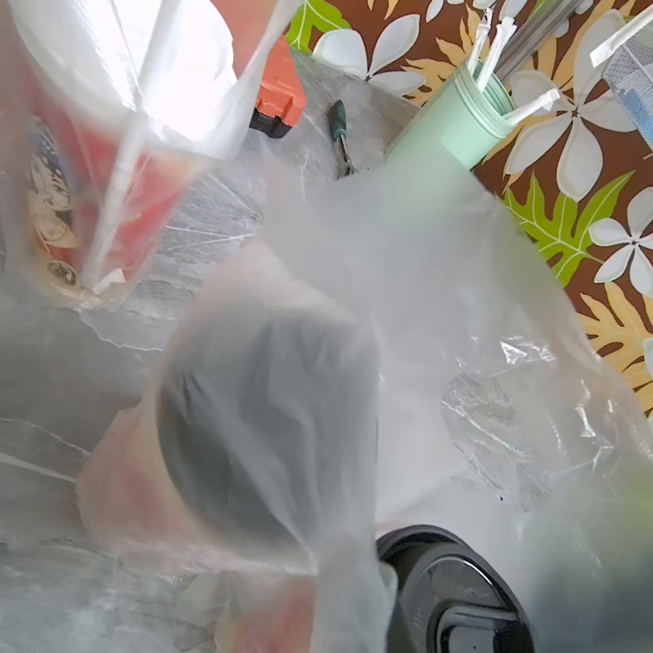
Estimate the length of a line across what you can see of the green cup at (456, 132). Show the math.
Real span ≈ 10.0 cm
Edge pixels: (425, 104), (483, 157)
Span in pixels = √((483 − 425)² + (157 − 104)²) = 79 px
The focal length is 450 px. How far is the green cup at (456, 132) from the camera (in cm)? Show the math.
Distance from the camera = focal length × real span ÷ span in pixels = 450 × 10.0 ÷ 79 = 57.0 cm
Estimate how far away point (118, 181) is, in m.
0.193
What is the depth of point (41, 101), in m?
0.186
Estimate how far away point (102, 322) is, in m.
0.311
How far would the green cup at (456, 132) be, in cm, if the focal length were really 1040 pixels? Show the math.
Distance from the camera = focal length × real span ÷ span in pixels = 1040 × 10.0 ÷ 79 = 131.6 cm
